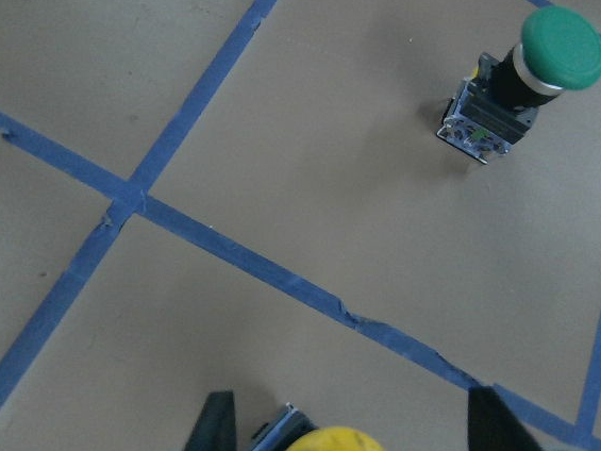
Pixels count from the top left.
<question>What's the z-distance of the spot at pixel (565, 255) from the camera (inches)? Leave out the unit.</question>
<answer>10.1</answer>
<question>Which of the spot at pixel (12, 376) and the spot at pixel (426, 206) is at the front, depth-wise?</question>
<answer>spot at pixel (12, 376)</answer>
<question>The spot at pixel (343, 0) vs the spot at pixel (216, 127): how much deeper into the scene is the first (inches)? Leave out the unit.</question>
<answer>1.5</answer>
